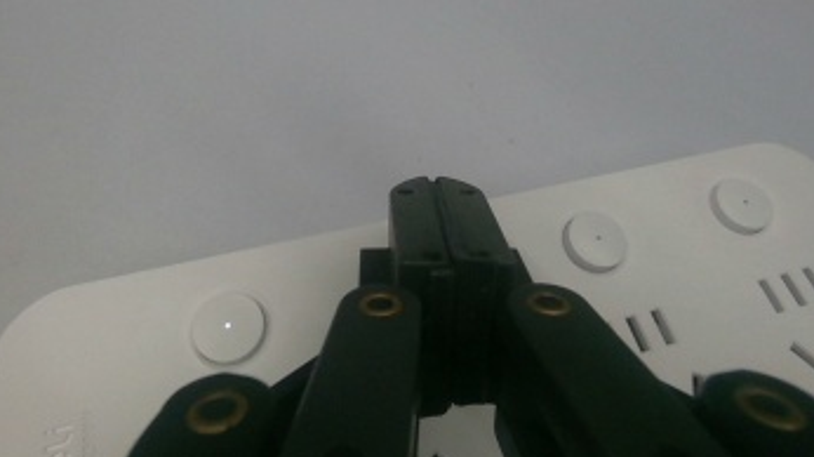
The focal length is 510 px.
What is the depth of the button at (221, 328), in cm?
10.5
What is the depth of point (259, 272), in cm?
11.0
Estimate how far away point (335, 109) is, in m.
0.171
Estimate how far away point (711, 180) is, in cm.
13.1
